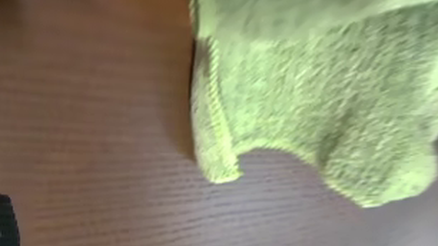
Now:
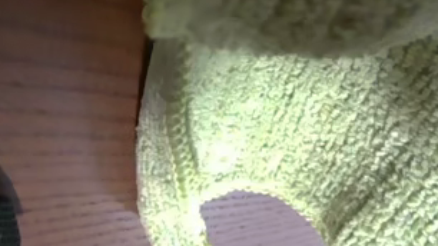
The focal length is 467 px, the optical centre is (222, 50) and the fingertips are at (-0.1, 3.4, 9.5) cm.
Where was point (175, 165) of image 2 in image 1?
[214, 117]
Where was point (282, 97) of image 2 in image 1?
[278, 79]
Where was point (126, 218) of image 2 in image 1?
[188, 164]
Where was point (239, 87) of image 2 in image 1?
[249, 74]
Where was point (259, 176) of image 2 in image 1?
[272, 136]
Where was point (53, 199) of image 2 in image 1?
[142, 147]
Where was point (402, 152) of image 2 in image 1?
[353, 101]
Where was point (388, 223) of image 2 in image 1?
[352, 150]
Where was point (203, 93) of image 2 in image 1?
[228, 77]
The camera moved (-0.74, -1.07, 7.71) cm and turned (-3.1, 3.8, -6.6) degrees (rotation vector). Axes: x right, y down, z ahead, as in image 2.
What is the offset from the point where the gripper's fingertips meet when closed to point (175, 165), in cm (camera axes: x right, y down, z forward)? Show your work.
In image 1: (214, 117)
Lens distortion: small
Without the rotation = (214, 117) rotated by (3.1, -3.8, 6.6) degrees = (177, 89)
Parallax in y = 89 − 165 = -76 px
Pixels from centre = 89 − 50 = 39 px
Depth = (focal length × move down − pixels from centre × move ahead) / parallax = (467 × (-1.07) − 39 × 7.71) / (-76) = (-499.69 − 300.69) / (-76) = -800.38 / (-76) = 10.5 cm
Right of the camera = (x − centre x) × depth / focal length = (175 − 222) × 10.5 / 467 = -1.1 cm
Down from the camera = (y − centre y) × depth / focal length = (165 − 50) × 10.5 / 467 = 2.6 cm
Offset = (right, down, depth) − fingertips = (-1.1, 2.6, 10.5) − (-0.1, 3.4, 9.5) = (-1.0, -0.8, 1.0) cm
Between the fingers? maybe
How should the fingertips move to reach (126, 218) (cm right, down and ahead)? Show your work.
In image 1: (188, 164)
Lens distortion: small
Without the rotation = (188, 164) rotated by (3.1, -3.8, 6.6) degrees = (146, 132)
Parallax in y = 132 − 218 = -86 px
Pixels from centre = 132 − 50 = 82 px
Depth = (focal length × move down − pixels from centre × move ahead) / parallax = (467 × (-1.07) − 82 × 7.71) / (-86) = (-499.69 − 632.22) / (-86) = -1131.91 / (-86) = 13.2 cm
Right of the camera = (x − centre x) × depth / focal length = (126 − 222) × 13.2 / 467 = -2.7 cm
Down from the camera = (y − centre y) × depth / focal length = (218 − 50) × 13.2 / 467 = 4.7 cm
Offset = (right, down, depth) − fingertips = (-2.7, 4.7, 13.2) − (-0.1, 3.4, 9.5) = (-2.6, 1.3, 3.7) cm
Between the fingers? no
